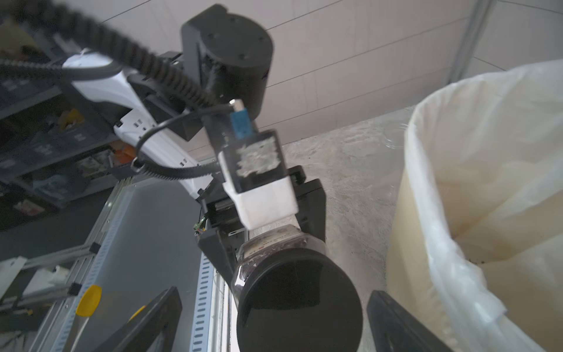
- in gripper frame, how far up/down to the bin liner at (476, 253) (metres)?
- down 0.140 metres
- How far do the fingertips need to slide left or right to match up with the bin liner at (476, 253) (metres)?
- right 0.322 metres
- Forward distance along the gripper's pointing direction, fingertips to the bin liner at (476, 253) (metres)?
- approx. 0.177 metres
